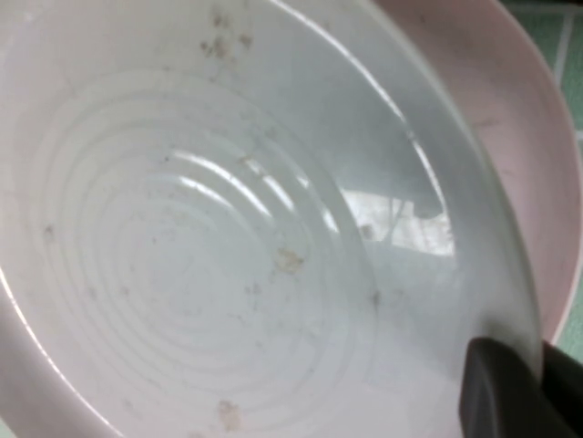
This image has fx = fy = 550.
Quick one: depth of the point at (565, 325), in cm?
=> About 19.7 centimeters from the camera.
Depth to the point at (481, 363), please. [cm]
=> Its depth is about 10.2 centimeters.
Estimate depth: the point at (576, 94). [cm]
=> Maybe 18.5 centimeters.
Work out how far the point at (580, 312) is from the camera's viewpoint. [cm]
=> That's 19.4 centimeters.
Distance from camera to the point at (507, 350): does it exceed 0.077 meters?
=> yes
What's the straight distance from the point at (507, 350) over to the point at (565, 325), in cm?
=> Around 10.9 centimeters, point to point.
